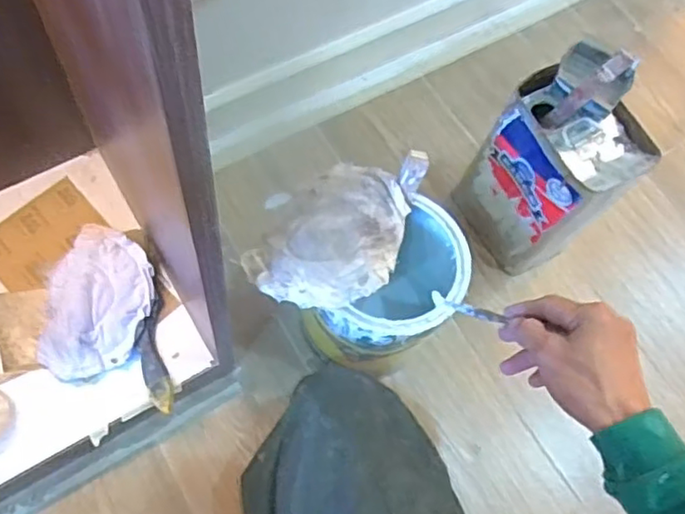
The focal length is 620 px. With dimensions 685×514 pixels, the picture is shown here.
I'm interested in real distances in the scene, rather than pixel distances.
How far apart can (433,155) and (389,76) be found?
0.476 feet

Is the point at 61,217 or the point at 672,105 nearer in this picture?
the point at 61,217

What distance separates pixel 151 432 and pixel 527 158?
555 mm

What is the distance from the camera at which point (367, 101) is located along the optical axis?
3.239 ft

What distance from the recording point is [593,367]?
1.444 ft

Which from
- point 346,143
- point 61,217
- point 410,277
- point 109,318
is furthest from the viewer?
point 346,143

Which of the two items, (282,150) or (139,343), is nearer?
(139,343)

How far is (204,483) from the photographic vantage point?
72.7 centimetres

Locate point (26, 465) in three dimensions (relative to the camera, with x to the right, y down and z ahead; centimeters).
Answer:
(-34.0, 22.4, 65.0)

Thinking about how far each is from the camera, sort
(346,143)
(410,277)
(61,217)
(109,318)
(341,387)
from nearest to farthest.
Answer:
(341,387) < (109,318) < (61,217) < (410,277) < (346,143)

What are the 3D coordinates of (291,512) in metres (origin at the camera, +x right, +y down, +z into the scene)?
(-0.046, 0.228, 0.555)

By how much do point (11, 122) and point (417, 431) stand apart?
57.2 cm

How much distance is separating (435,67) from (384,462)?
690 mm

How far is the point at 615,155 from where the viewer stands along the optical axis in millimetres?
719

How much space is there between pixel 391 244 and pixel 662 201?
543 millimetres

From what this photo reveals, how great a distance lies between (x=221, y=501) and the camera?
0.725 metres

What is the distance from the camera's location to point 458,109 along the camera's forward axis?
98.8 centimetres

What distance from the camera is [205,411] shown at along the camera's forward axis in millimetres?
757

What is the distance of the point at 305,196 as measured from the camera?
67.7cm

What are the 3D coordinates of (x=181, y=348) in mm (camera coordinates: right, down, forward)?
(-189, 107, 719)

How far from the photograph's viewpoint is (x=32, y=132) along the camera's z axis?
743mm

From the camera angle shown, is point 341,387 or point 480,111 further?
point 480,111

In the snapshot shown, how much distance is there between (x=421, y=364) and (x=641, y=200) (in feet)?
1.439
